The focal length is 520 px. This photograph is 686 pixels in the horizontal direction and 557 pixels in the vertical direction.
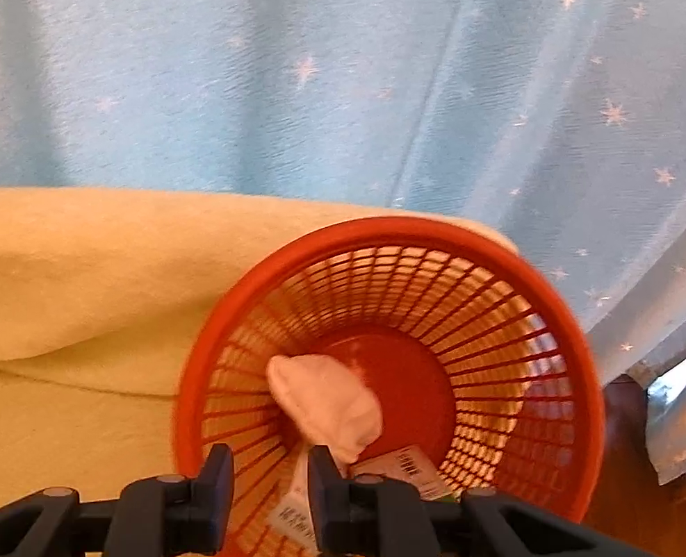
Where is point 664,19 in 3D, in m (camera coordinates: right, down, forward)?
(0.275, -0.224, 0.341)

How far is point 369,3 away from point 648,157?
0.987 ft

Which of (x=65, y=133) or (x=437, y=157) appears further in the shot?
(x=437, y=157)

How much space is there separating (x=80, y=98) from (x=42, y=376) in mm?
204

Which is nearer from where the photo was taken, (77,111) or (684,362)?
(77,111)

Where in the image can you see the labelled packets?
(409, 467)

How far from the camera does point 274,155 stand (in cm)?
41.9

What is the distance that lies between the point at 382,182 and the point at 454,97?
97mm

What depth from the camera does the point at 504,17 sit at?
0.364m

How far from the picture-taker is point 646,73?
0.386 meters

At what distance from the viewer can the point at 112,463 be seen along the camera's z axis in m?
0.290

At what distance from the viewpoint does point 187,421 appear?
7.59 inches

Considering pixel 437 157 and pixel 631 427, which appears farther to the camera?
pixel 631 427

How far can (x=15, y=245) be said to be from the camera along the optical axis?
27.6 centimetres

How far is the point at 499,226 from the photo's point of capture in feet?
1.812

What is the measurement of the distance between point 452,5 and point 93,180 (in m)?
0.310

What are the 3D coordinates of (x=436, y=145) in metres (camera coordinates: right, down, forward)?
(0.083, -0.116, 0.446)

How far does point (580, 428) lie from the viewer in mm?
237
